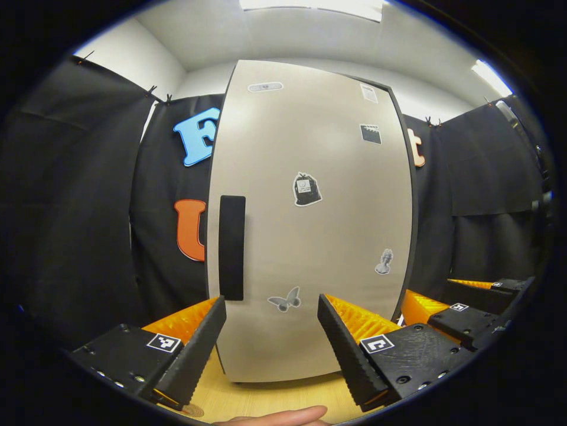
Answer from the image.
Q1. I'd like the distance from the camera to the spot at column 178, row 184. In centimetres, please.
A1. 82

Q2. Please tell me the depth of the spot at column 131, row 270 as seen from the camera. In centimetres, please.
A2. 69

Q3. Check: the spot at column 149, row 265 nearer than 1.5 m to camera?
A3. Yes

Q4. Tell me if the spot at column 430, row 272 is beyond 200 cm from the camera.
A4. No

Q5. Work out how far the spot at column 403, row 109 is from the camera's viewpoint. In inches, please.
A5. 38

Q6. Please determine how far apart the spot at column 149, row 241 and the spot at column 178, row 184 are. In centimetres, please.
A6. 36

